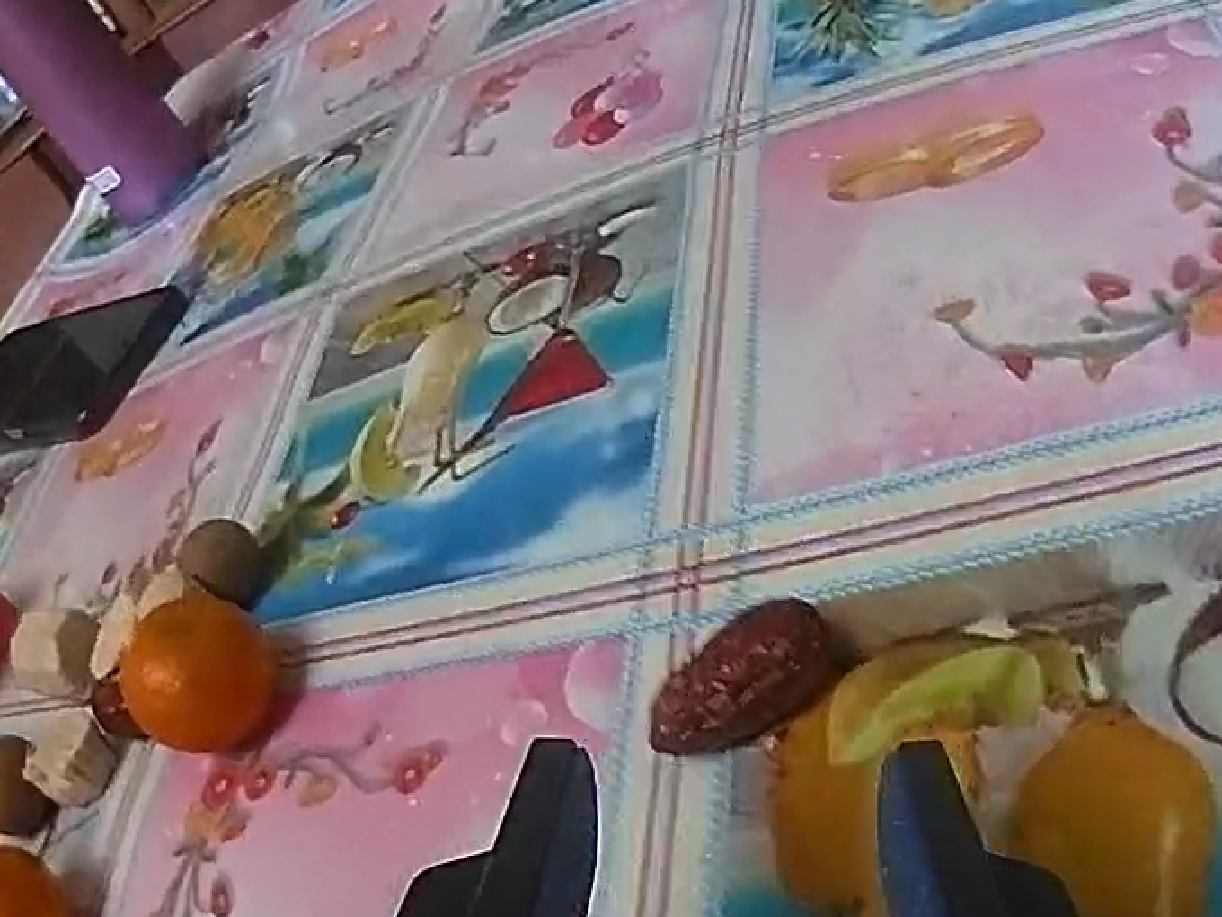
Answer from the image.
What length does the wrinkled date seen at (777, 653) have? Measure in mm.
33 mm

How wide do my fingers need to spread to hold the wrinkled date seen at (777, 653)? Measure in mm.
18 mm

Let me know the depth of the wrinkled date seen at (777, 653). Measure in mm.
165 mm

